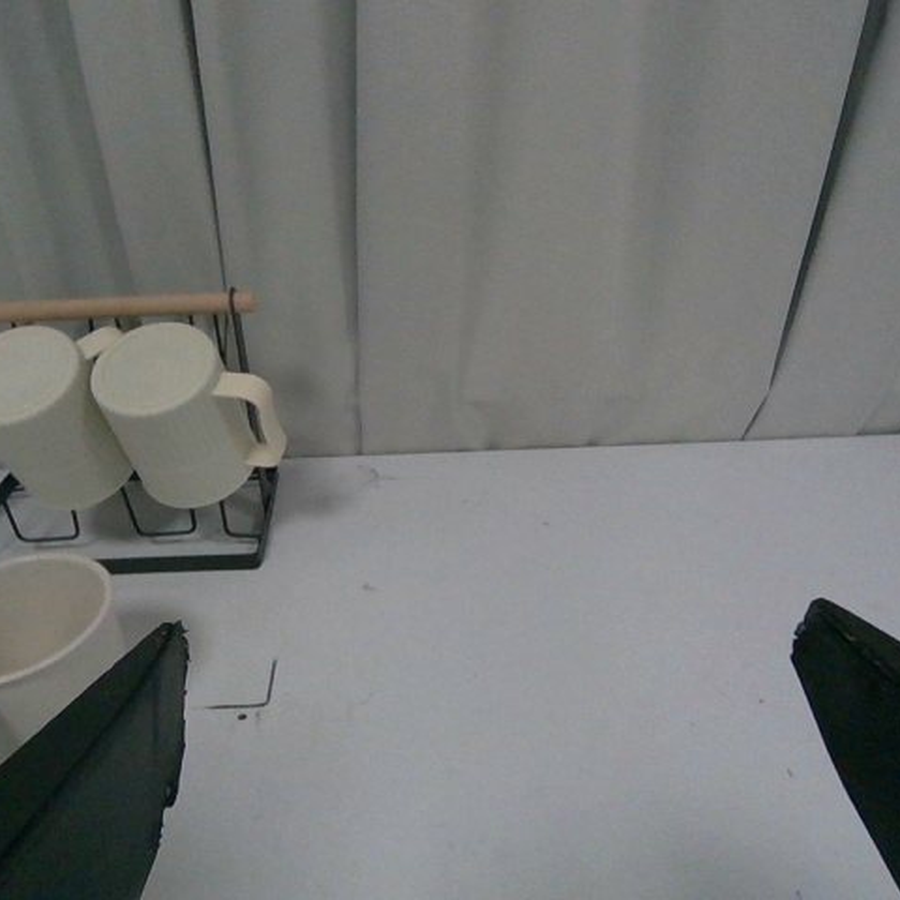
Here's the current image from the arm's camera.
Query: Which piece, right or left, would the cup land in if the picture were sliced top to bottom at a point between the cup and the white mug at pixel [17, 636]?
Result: Right.
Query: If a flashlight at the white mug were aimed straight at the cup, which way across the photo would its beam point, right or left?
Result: Right.
